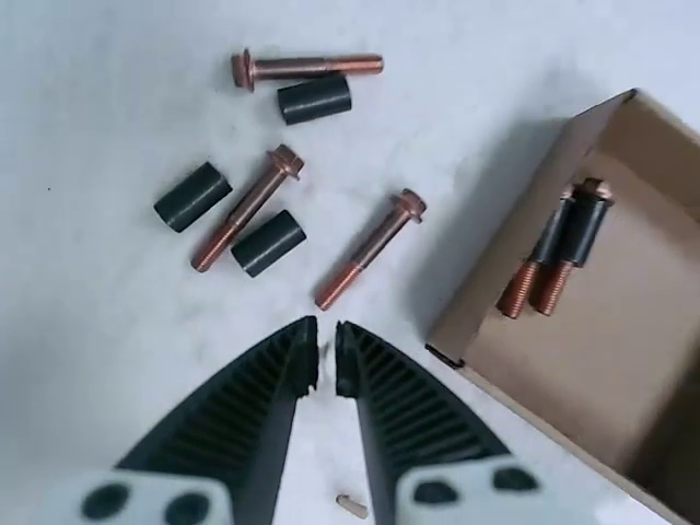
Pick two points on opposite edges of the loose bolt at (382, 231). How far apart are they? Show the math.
True size ≈ 6.9 cm
Edges: (319, 291), (419, 197)
Size in the image = √((419 − 319)² + (291 − 197)²) = 137 px
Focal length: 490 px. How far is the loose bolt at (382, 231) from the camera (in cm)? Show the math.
Depth = focal length × true size / size in the image = 490 × 6.9 / 137 = 24.7 cm
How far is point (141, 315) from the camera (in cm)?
24.2
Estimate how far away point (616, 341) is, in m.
0.267
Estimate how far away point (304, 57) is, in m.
0.253
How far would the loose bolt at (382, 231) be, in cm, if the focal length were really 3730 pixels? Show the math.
Depth = focal length × true size / size in the image = 3730 × 6.9 / 137 = 187.9 cm
